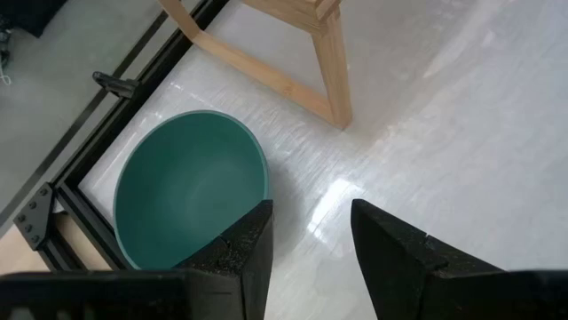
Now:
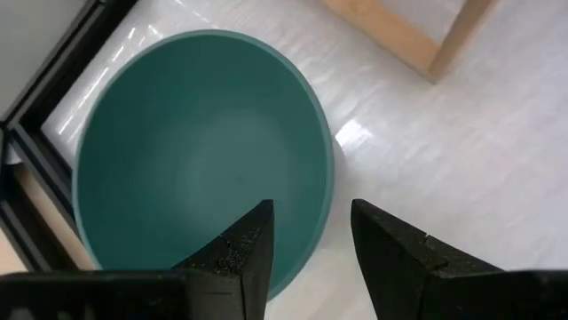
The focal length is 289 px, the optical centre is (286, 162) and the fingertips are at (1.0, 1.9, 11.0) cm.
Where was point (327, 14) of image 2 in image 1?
[273, 94]
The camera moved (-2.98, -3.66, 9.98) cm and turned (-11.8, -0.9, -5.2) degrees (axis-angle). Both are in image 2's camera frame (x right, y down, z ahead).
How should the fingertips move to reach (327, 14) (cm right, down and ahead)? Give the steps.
Match in image 1: (273, 94)
Lens distortion: small
With the camera's turn undone = (273, 94) rotated by (11.8, 0.9, 5.2) degrees = (286, 26)
Parallax in x = 286 - 327 = -41 px
Pixels from centre = 286 - 286 = 0 px
Depth = (focal length * move right - pixels from centre * move ahead) / parallax = (289 * (-2.98) - 0 * 9.98) / (-41) = (-861.22 - 0) / (-41) = -861.22 / (-41) = 21.0 cm
Right of the camera = (x - centre x) * depth / focal length = (327 - 286) * 21.0 / 289 = 3.0 cm
Down from the camera = (y - centre y) * depth / focal length = (14 - 162) * 21.0 / 289 = -10.8 cm
Offset = (right, down, depth) - fingertips = (3.0, -10.8, 21.0) - (1.0, 1.9, 11.0) = (2.0, -12.7, 10.0) cm
Would closing now pinch that exact spot? no
